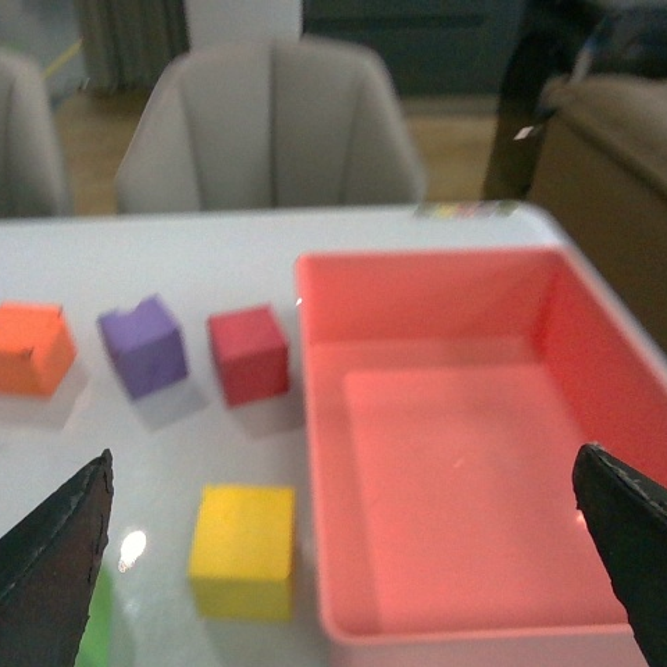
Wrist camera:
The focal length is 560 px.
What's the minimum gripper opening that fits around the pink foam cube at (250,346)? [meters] 0.062 m
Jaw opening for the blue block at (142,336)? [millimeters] 65 mm
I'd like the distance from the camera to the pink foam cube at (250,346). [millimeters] 469 mm
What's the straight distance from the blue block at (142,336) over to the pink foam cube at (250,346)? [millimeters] 96 mm
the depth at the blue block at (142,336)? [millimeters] 482 mm
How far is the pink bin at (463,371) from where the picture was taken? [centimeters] 52.3 cm
